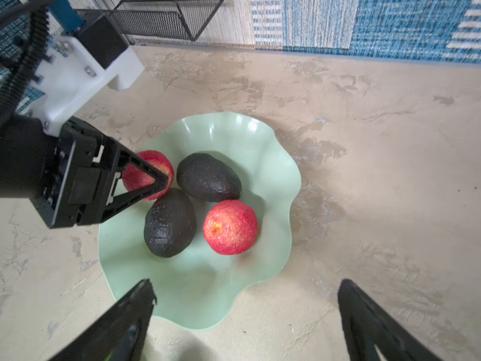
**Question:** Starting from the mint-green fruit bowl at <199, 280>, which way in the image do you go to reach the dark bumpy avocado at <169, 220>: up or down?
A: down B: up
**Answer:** B: up

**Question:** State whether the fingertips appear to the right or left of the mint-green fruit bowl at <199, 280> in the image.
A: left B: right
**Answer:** B: right

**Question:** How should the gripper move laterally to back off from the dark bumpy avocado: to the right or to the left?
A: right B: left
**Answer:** A: right

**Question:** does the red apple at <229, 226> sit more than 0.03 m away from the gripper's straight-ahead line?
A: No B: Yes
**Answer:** B: Yes

